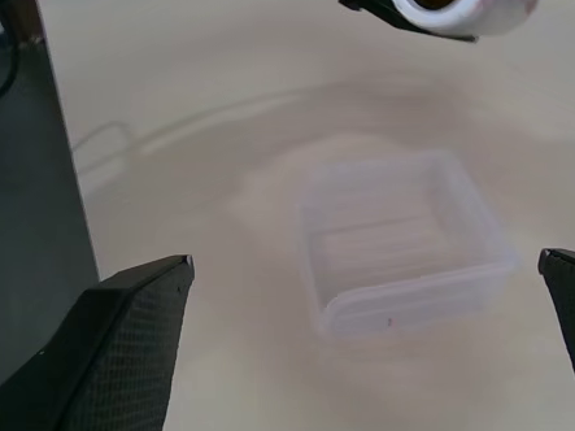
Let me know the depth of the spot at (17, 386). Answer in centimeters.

Estimated at 6 cm.

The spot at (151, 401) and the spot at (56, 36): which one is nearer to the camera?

The spot at (151, 401) is closest.

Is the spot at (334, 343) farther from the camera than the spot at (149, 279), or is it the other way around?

The spot at (334, 343) lies farther out.

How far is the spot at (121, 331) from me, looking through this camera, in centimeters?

Around 7 cm.

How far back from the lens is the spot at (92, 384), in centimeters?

It's roughly 6 cm from the lens.

